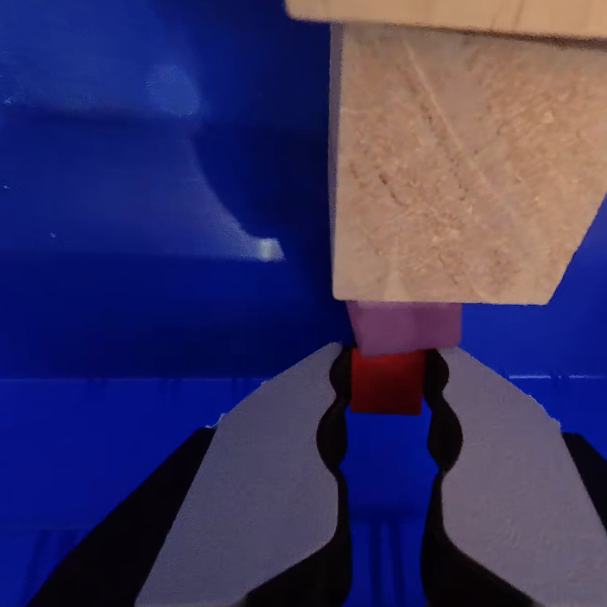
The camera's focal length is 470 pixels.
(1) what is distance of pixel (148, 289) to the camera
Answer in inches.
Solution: 5.5
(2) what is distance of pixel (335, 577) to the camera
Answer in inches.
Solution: 2.6
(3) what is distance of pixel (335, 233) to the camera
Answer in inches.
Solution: 2.8
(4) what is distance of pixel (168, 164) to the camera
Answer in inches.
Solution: 4.5
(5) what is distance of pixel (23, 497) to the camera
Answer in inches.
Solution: 5.7
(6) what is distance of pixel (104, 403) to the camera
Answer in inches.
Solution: 6.5
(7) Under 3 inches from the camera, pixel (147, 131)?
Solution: no
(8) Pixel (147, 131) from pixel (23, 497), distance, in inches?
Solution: 4.3
